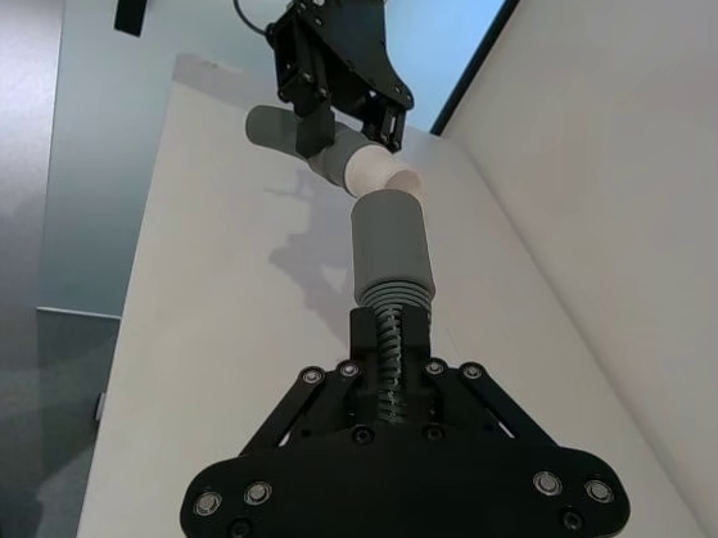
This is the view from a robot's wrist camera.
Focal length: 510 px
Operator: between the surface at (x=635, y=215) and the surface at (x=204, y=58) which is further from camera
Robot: the surface at (x=204, y=58)
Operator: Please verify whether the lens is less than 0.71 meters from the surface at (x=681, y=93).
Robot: yes
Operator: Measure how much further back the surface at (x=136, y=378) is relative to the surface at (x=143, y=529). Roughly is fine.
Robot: approximately 0.06 meters
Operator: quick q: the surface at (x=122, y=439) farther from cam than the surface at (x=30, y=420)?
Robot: no
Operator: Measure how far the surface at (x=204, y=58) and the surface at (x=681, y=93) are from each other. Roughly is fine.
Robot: approximately 0.53 meters
